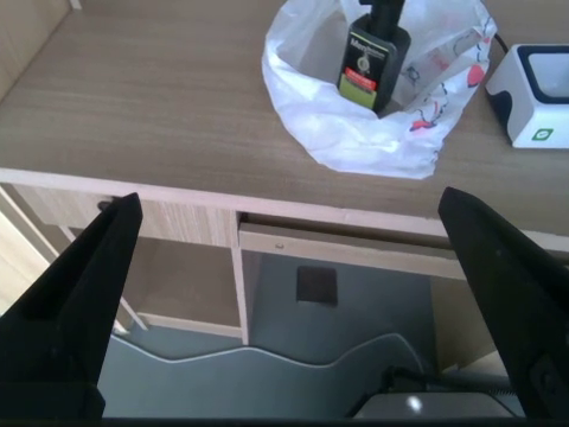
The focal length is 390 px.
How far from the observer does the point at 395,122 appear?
38.7cm

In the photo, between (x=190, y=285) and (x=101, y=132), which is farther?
(x=190, y=285)

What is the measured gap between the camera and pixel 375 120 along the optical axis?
0.383 meters

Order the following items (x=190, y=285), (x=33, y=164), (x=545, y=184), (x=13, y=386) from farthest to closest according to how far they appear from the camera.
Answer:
(x=190, y=285) → (x=545, y=184) → (x=33, y=164) → (x=13, y=386)

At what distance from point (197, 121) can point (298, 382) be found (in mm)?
763

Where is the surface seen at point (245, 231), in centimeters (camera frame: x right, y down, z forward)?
(-5.1, 2.5, 51.2)

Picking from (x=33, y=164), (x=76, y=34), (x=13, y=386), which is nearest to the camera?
(x=13, y=386)

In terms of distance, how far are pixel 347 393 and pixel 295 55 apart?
83.2cm

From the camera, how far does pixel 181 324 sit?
980mm

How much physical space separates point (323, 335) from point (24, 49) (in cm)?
91.3

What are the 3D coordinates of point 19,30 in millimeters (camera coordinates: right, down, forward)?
(-354, -246, 492)

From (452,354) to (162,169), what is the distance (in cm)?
86.1

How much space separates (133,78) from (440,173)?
16.10 inches

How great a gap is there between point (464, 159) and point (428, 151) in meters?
0.066

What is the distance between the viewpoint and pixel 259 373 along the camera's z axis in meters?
0.995

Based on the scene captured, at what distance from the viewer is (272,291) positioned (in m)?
1.126

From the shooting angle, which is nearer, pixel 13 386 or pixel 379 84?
pixel 13 386

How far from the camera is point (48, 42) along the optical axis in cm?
54.6

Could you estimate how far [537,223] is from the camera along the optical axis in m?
0.429

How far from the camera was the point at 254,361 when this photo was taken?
39.78 inches

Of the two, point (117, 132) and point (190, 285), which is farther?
point (190, 285)

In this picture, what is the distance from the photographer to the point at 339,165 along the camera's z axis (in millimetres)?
433

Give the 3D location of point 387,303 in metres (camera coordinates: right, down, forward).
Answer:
(0.291, 0.257, 1.129)
